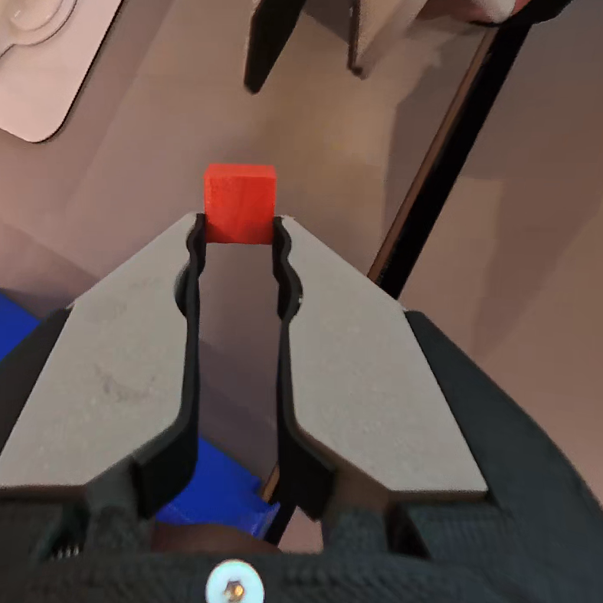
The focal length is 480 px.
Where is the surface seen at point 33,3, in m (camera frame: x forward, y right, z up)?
(0.357, -0.228, 0.254)

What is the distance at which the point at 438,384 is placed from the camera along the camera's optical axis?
3.30 inches

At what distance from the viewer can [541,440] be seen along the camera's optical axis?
0.077m

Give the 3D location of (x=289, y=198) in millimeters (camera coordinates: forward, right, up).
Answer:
(295, -9, 66)

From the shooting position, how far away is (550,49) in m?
0.264

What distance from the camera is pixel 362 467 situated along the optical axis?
0.070 m

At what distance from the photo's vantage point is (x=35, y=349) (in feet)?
0.263

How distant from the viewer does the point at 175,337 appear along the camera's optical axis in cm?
8.6

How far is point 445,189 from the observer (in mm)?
274

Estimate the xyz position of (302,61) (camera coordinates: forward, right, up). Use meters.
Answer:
(0.300, 0.000, 0.158)

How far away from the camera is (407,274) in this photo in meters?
0.277

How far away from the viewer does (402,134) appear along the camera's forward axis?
28.0 cm
